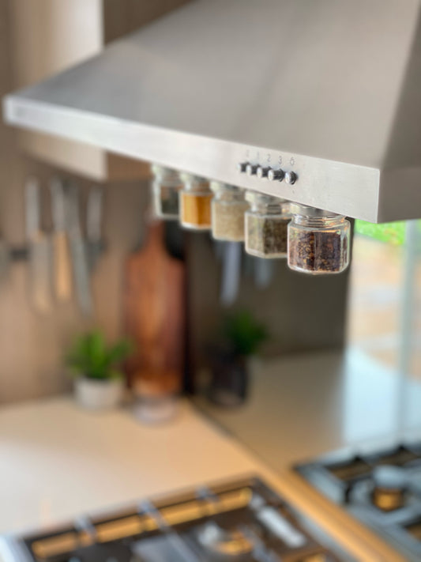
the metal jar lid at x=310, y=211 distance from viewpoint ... 4 ft
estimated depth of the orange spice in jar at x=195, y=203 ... 4 ft
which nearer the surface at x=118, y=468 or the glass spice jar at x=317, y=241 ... The glass spice jar at x=317, y=241
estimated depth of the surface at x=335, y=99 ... 4 ft
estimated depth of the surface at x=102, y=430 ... 6 ft
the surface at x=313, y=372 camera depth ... 6 ft
